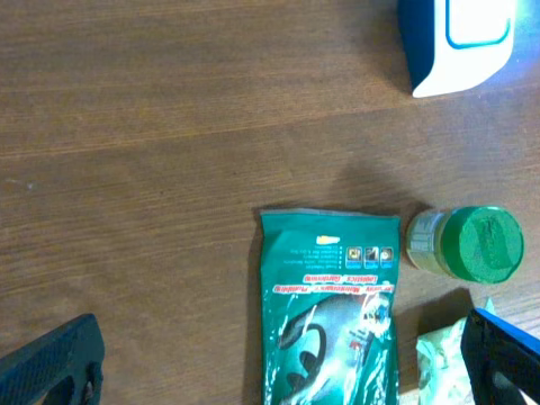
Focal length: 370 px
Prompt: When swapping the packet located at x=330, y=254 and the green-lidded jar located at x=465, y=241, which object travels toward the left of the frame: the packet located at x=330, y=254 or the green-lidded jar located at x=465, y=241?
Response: the green-lidded jar

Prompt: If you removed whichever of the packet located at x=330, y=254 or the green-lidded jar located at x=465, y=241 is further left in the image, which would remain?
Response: the green-lidded jar

